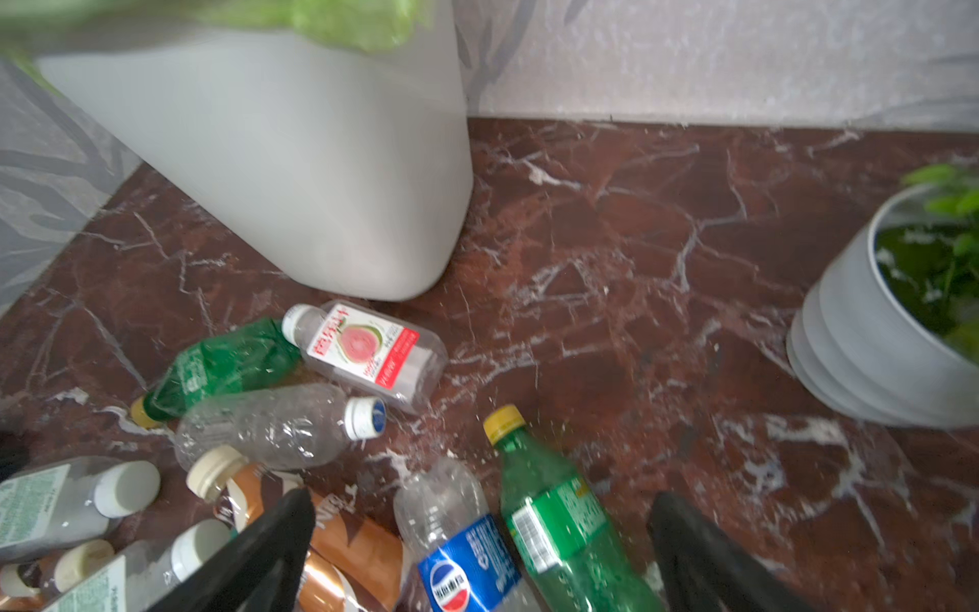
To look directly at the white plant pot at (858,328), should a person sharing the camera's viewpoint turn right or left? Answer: Right
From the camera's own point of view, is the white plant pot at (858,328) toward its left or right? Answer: Right
